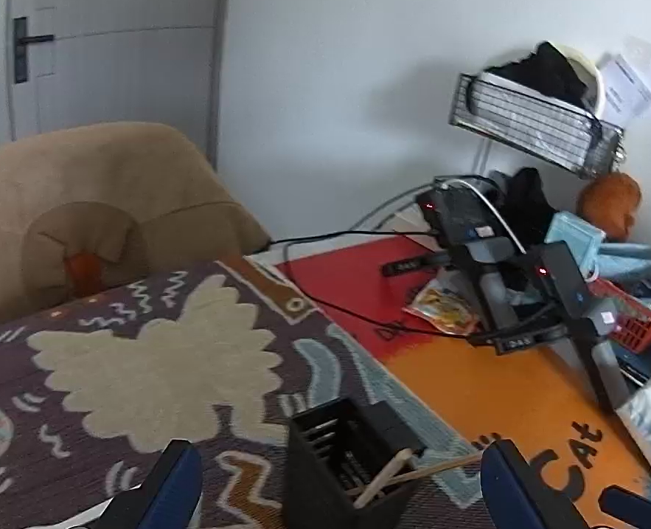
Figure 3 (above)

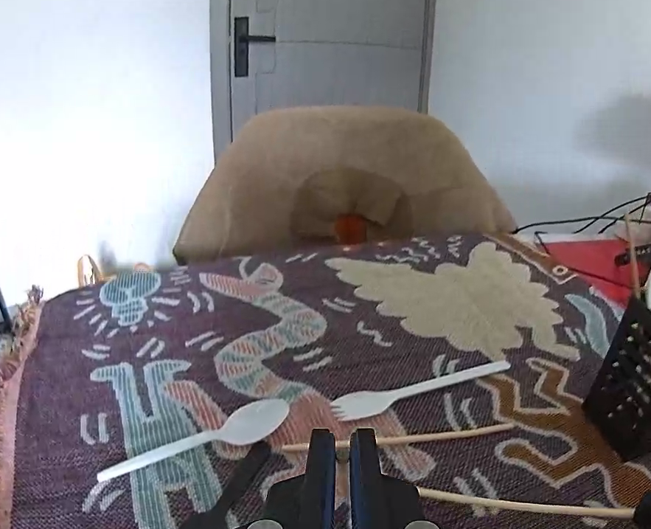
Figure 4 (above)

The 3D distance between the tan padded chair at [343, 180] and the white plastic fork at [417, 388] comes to 48.6cm.
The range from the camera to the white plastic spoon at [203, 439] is 30.4cm.
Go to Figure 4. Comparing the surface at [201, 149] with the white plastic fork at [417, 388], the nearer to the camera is the white plastic fork at [417, 388].
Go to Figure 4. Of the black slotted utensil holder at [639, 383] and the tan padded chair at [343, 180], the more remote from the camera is the tan padded chair.
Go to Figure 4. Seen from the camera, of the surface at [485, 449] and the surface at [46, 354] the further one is the surface at [46, 354].
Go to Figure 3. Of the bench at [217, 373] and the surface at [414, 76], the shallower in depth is the bench at [217, 373].
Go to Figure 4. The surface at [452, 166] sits 76.6cm from the camera.
